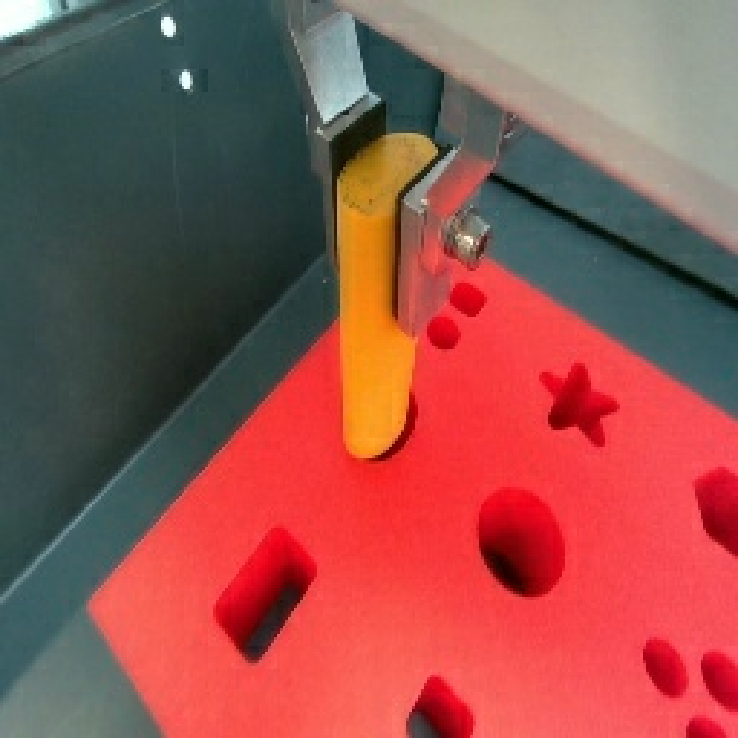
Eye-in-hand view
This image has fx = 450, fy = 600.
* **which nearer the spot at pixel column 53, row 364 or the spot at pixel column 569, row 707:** The spot at pixel column 569, row 707.
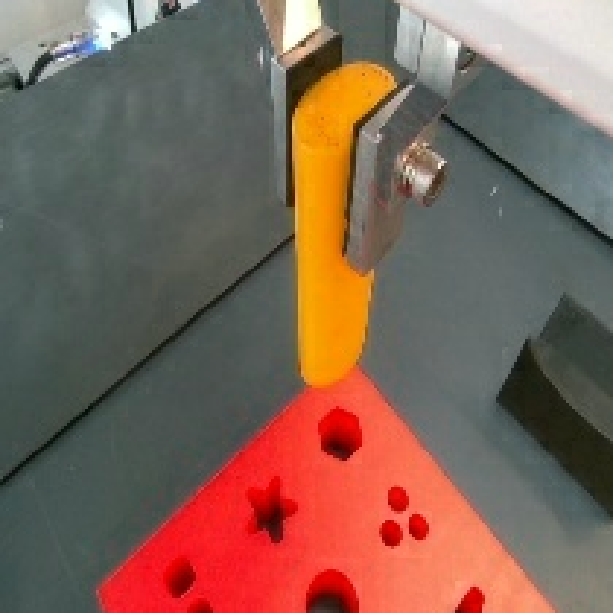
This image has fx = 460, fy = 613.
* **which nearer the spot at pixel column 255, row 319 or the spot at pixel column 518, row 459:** The spot at pixel column 518, row 459.
